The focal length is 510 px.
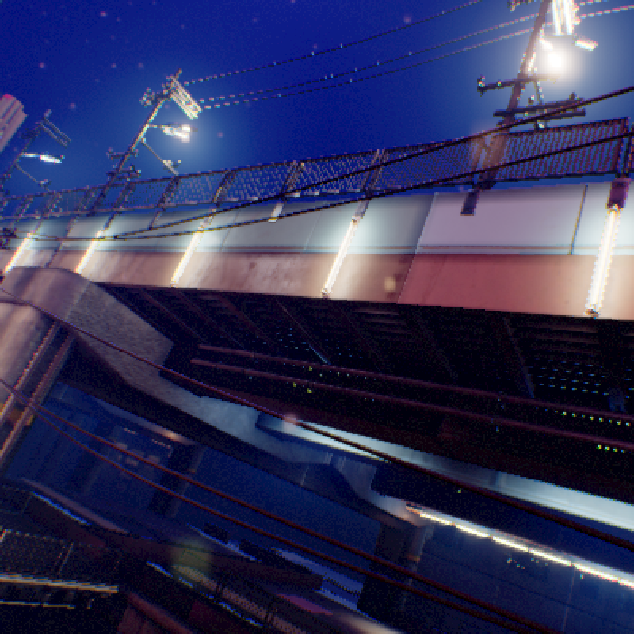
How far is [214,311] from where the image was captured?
14910mm

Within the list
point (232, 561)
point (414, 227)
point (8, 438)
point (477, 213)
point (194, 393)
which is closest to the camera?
point (477, 213)

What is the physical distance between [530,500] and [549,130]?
34.4 ft

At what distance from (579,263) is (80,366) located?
15.4 meters

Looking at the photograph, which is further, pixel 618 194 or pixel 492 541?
pixel 492 541

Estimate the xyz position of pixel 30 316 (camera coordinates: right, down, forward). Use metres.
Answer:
(-8.34, 0.03, 15.46)

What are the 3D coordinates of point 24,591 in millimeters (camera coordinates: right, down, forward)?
(-11087, 10530, 19499)

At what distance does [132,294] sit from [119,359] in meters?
2.13

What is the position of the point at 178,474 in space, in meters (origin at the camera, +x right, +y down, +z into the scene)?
(-1.16, 1.34, 4.28)

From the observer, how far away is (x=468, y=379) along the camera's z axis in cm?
1159

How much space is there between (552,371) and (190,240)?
32.1 feet

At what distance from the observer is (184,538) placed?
38967 mm

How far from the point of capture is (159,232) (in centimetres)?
1543

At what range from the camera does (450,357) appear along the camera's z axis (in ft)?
37.0

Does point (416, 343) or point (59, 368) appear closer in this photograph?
point (416, 343)

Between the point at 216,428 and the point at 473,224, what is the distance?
14.6m

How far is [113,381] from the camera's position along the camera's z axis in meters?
17.8

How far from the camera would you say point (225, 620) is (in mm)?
17430

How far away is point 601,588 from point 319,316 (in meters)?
42.1

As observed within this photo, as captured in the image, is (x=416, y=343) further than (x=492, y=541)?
No

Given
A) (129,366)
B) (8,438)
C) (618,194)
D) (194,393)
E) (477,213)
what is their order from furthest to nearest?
(194,393) → (129,366) → (8,438) → (477,213) → (618,194)

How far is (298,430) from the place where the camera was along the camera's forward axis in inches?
799

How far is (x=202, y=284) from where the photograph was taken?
13.0 metres
